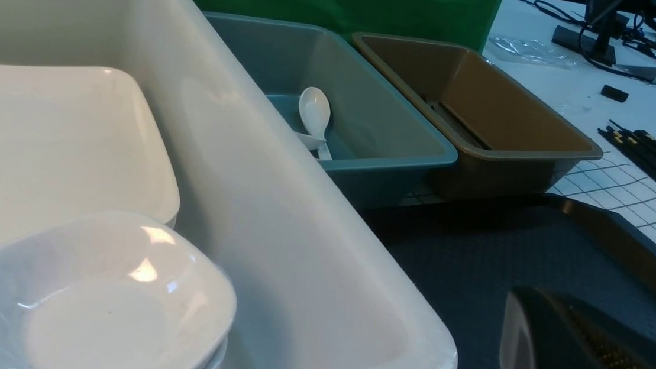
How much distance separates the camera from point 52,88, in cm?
That's 48.8 centimeters.
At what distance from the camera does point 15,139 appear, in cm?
Estimated at 43.4 centimeters.
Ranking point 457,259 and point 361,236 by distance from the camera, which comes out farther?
Point 457,259, it's more distant.
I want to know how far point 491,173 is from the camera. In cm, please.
58.2 centimeters from the camera.
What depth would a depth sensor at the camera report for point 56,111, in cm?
Point 56,111 sits about 47.2 centimeters away.
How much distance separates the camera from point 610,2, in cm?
That's 128.4 centimeters.
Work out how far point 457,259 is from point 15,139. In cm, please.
Around 40.3 centimeters, point to point.
